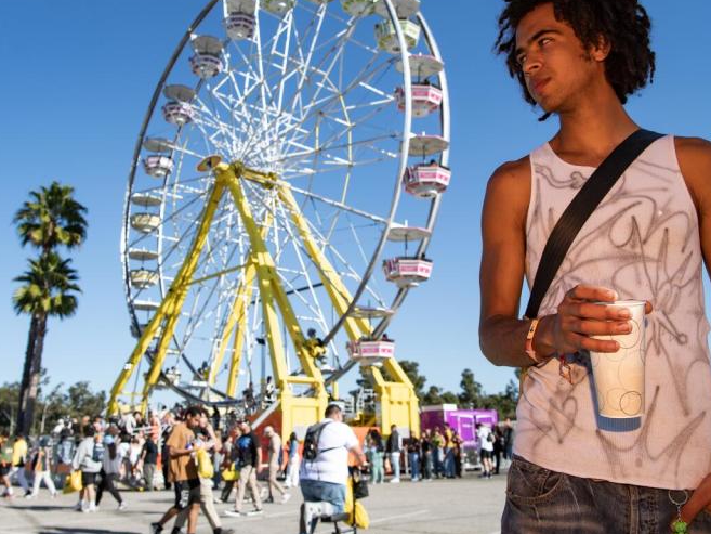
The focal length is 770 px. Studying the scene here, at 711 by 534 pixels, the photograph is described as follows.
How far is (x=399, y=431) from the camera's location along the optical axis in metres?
29.1

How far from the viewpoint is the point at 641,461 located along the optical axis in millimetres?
1669

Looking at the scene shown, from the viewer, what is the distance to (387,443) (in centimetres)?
2810

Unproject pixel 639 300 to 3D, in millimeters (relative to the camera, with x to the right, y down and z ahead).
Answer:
(605, 71, 1646)

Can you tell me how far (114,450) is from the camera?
16.9m

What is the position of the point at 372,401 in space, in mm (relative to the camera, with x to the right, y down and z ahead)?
(695, 5378, 31075)

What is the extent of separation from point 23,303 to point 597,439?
35.5m

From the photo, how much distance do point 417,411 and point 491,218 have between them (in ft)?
97.9

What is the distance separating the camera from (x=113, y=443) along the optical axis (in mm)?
16967

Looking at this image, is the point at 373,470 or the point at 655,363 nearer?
the point at 655,363

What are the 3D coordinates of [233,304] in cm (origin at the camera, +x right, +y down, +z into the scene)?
(-533, 164, 3363)

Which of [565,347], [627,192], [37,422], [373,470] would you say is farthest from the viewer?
[37,422]

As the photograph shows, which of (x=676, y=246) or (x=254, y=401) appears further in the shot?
(x=254, y=401)

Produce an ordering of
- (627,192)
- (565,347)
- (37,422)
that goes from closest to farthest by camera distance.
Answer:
(565,347), (627,192), (37,422)

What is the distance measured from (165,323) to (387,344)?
1115cm

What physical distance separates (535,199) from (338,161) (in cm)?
2603

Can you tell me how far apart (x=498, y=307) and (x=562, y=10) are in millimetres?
810

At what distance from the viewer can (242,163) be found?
3002 centimetres

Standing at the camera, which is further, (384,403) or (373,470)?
(384,403)

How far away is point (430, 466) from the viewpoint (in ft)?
85.7

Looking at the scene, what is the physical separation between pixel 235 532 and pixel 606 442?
400 inches

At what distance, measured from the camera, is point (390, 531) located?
10238 mm

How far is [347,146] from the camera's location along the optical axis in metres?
27.7
